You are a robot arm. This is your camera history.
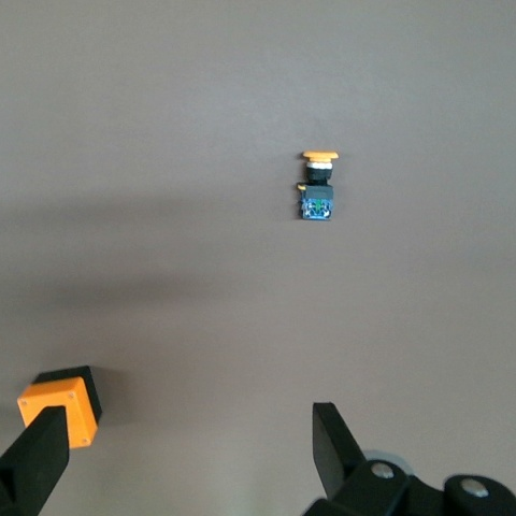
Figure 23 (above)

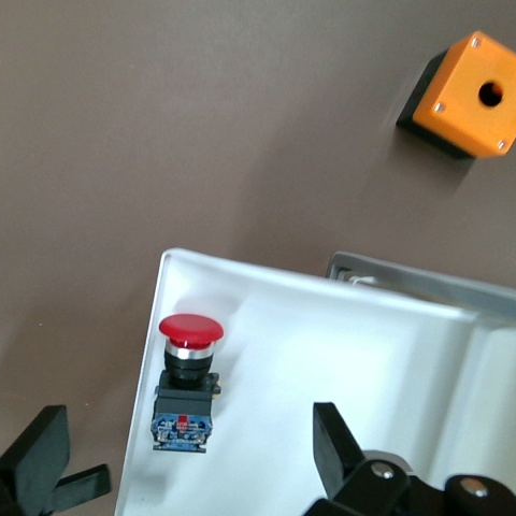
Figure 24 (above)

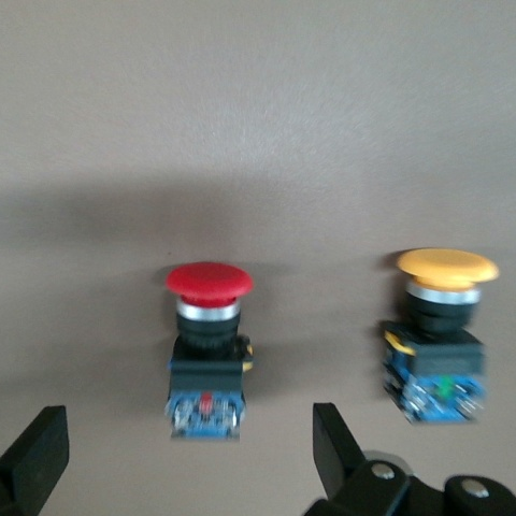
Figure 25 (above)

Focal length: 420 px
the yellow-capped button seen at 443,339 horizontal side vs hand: Right
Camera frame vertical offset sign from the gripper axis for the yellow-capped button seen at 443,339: Up
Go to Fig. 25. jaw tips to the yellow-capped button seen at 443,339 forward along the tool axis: 1.0 inches
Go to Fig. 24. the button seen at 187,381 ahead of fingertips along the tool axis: 3.2 inches
